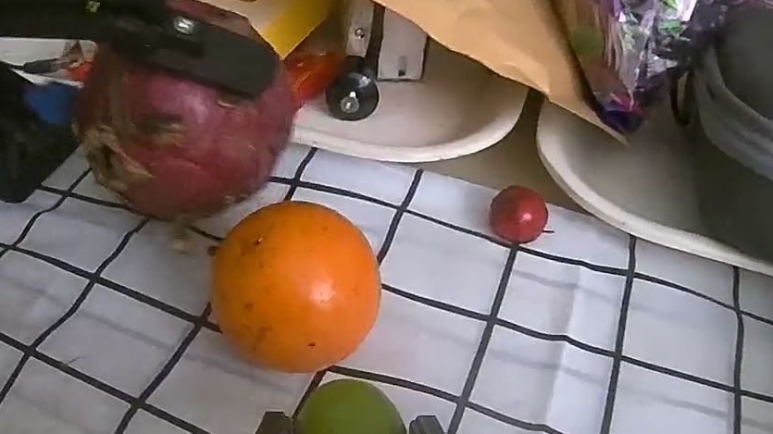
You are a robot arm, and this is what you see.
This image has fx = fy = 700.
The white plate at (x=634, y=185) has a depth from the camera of 26.9 centimetres.
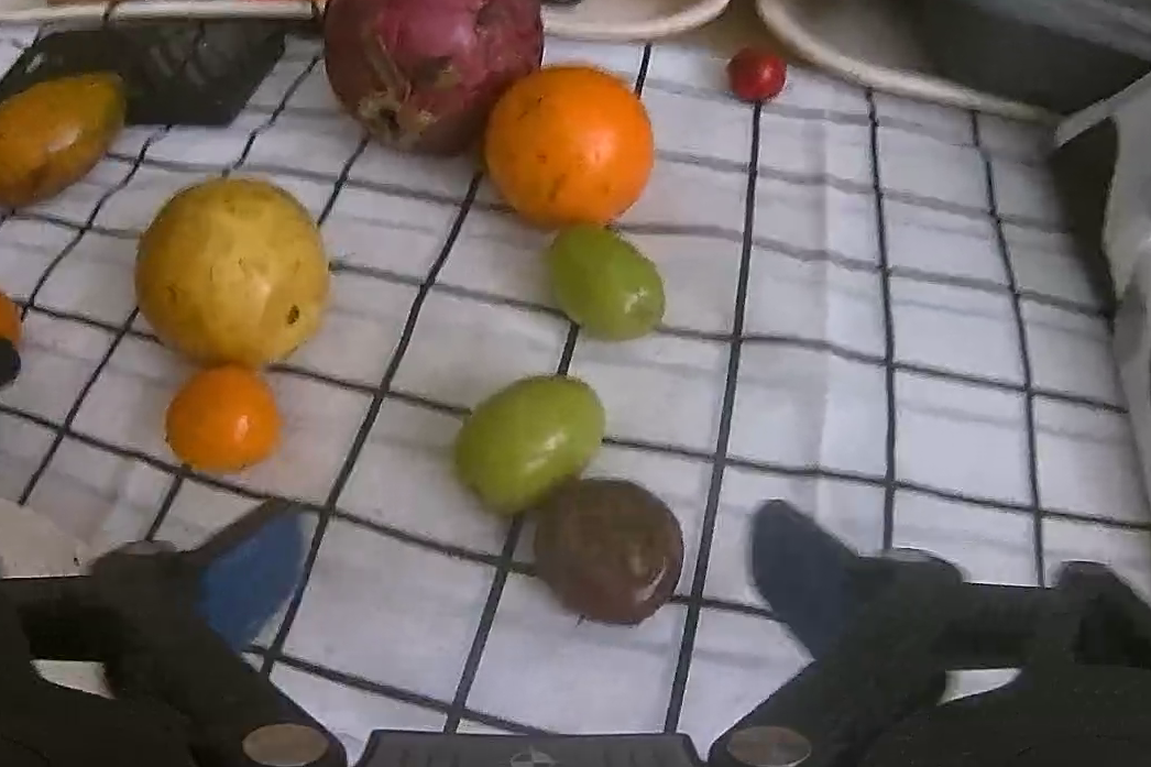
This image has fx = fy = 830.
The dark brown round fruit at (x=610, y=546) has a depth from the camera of 17.8 centimetres.
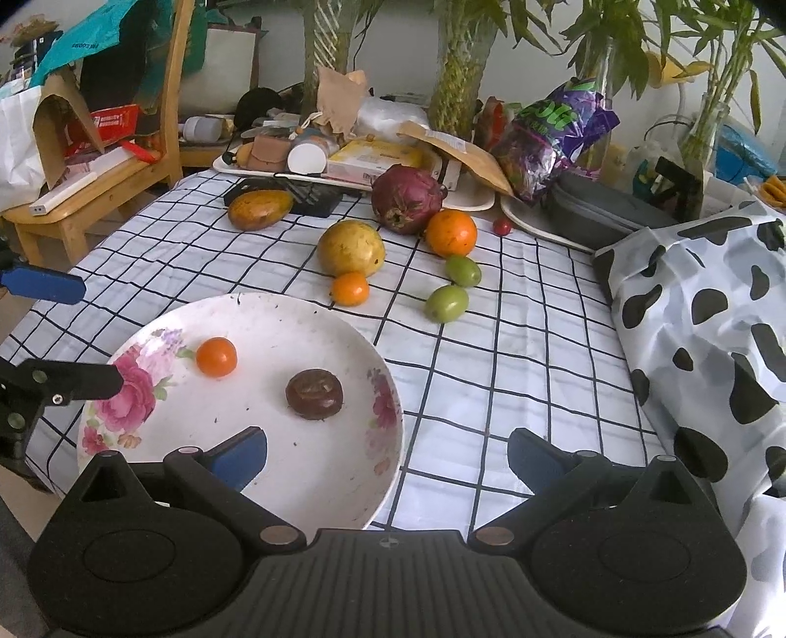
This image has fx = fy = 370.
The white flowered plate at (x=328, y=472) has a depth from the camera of 20.1 centimetres.
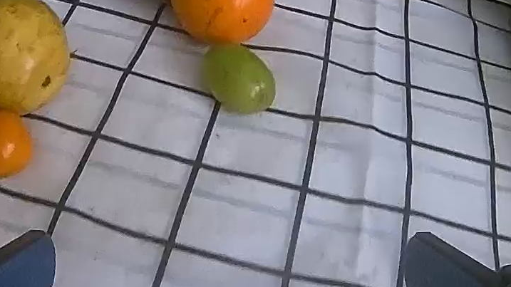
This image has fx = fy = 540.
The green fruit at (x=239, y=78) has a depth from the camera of 23.9 centimetres.
